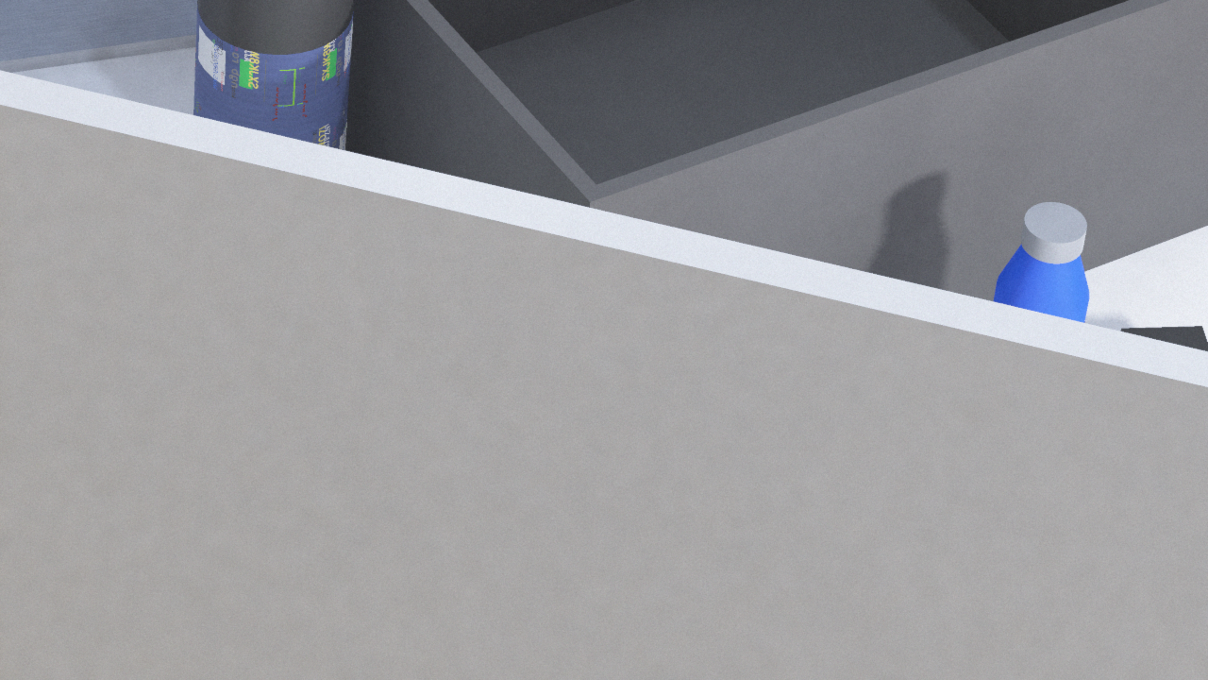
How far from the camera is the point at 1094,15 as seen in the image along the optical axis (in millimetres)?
2419

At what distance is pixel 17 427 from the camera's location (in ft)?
6.741

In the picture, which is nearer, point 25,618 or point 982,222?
point 25,618

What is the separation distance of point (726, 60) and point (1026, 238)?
1.108ft

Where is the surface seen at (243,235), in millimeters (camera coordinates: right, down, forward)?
(-143, -41, 1952)

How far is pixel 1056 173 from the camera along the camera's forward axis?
2470mm

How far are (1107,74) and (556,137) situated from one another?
0.307 meters

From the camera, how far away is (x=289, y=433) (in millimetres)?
2017

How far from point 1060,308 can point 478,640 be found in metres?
0.421

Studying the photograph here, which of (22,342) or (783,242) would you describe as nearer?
(22,342)

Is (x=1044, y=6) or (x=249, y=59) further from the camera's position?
(x=1044, y=6)

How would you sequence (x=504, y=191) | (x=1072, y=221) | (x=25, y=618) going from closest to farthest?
(x=504, y=191) < (x=25, y=618) < (x=1072, y=221)

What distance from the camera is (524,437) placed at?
6.509 ft

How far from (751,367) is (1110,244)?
0.642 m

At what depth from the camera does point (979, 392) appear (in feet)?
6.255

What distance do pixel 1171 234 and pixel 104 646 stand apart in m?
0.694

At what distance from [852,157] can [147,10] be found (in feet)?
1.469

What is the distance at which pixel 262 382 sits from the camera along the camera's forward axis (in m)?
2.002

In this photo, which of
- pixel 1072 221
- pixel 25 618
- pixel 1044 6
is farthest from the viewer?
pixel 1044 6

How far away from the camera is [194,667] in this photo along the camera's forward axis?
212.1 cm

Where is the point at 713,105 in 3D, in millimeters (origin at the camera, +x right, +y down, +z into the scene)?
(58, -124, 2608)

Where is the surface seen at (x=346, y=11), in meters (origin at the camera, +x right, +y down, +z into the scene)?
(-0.125, -0.159, 2.388)

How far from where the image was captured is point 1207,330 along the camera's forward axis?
98.86 inches
